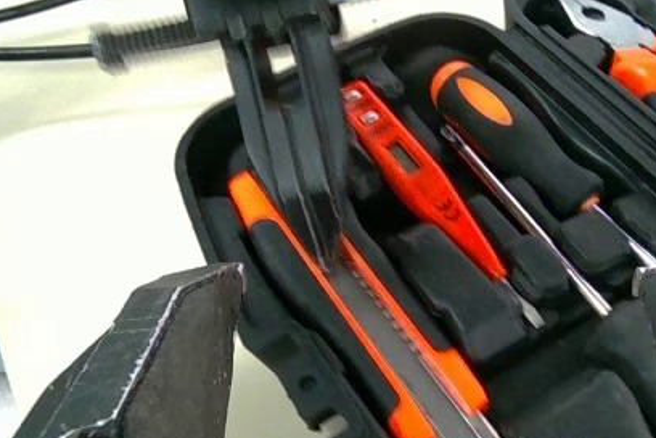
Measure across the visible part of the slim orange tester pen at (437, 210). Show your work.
Physical size ≈ 1.5 cm
Endpoints: (424, 222), (457, 194)
Size in pixels = √((457 - 424)² + (222 - 194)²) = 43 px
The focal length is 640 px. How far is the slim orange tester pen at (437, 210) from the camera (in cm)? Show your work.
Depth = focal length · physical size / size in pixels = 640 · 1.5 / 43 = 22.3 cm
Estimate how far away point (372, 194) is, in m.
0.23
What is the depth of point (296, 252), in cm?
21.0
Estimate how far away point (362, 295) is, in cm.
20.3
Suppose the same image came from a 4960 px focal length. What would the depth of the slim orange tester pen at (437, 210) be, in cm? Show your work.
Depth = focal length · physical size / size in pixels = 4960 · 1.5 / 43 = 173.0 cm
